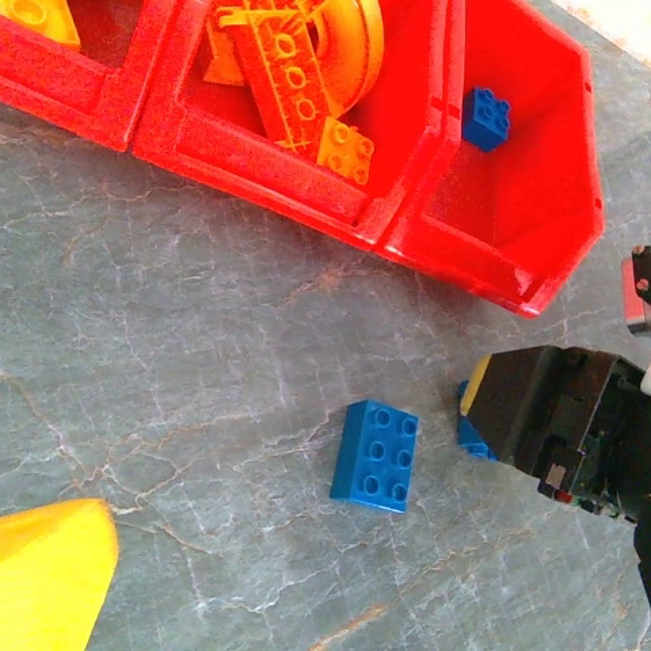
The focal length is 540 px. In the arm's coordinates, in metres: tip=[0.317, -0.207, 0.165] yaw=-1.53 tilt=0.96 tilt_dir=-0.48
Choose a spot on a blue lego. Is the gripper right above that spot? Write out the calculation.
Blue lego: at (379, 437)
Where the gripper would land: (155, 518)
Gap right in the picture ≈ 0.095 m
Gap up in the picture ≈ 0.037 m
Picture right, in the arm's axes = (cos(yaw), sin(yaw)) = (cos(-1.53), sin(-1.53)) = (0.041, -0.999)
Picture up, in the arm's axes = (-sin(yaw), cos(yaw)) = (0.999, 0.041)
Move = gap right × picture right + gap up × picture up = 0.095 × (0.041, -0.999) + 0.037 × (0.999, 0.041) = (0.041, -0.093) m
New position = tip + move = (0.317, -0.207) + (0.041, -0.093) = (0.358, -0.300) m
Length of the move = √(0.041² + (-0.093)²) = 0.102 m
Lined up (within 0.02 m)? 0.102 ≥ 0.02, so no
